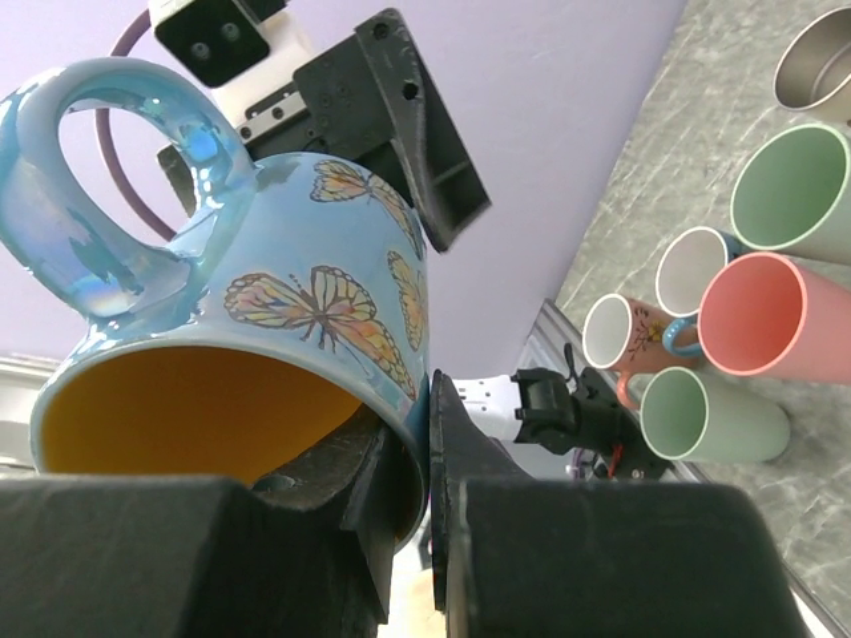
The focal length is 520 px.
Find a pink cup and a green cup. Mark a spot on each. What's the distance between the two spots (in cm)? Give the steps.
Pink cup: at (773, 319), depth ≈ 39.9 cm
Green cup: at (790, 206), depth ≈ 38.8 cm
Difference in the image plane ≈ 8.5 cm
Depth difference = 39.9 - 38.8 = 1.1 cm
Total distance = √(difference in the image plane² + depth difference²) = √(8.5² + 1.1²) = 8.6 cm
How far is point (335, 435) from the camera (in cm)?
9.7
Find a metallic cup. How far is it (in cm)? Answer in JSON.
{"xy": [814, 69], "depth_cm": 42.9}
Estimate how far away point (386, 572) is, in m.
0.086
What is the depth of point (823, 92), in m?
0.437
